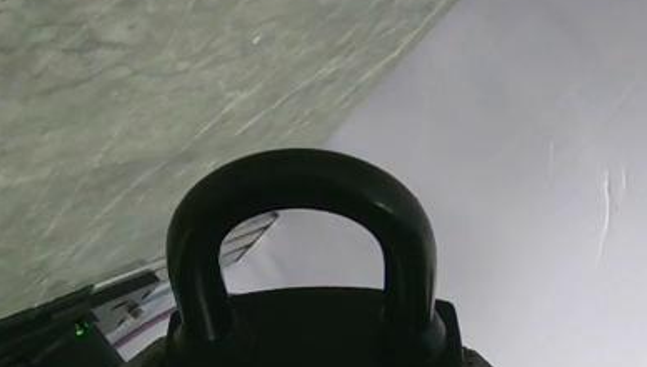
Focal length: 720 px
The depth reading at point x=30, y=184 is 31.0 cm.
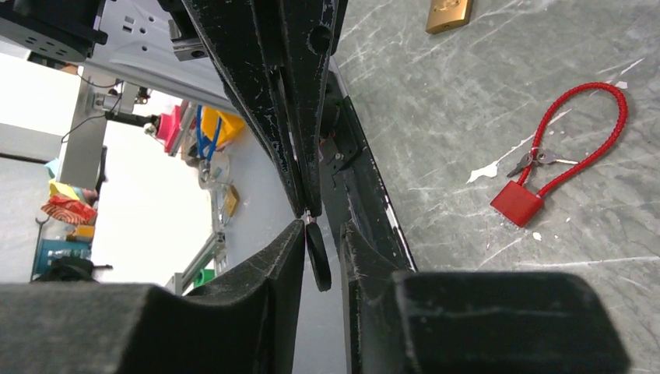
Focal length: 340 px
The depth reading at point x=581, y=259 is 27.5 cm.
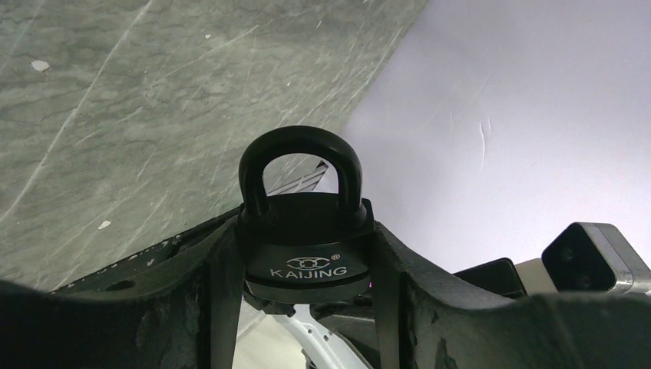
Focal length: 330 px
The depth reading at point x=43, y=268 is 26.2 cm.
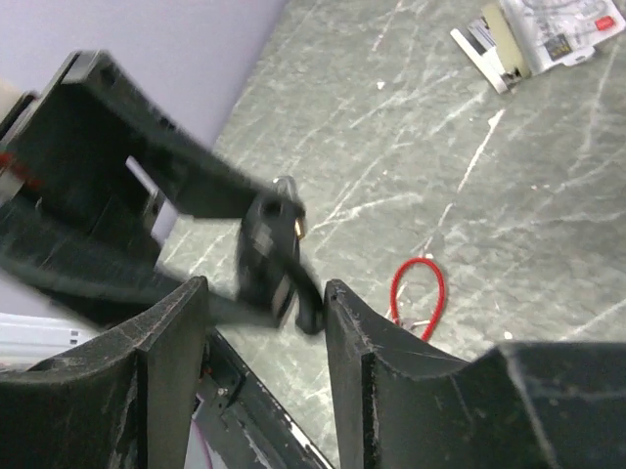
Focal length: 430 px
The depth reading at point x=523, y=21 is 47.5 cm.
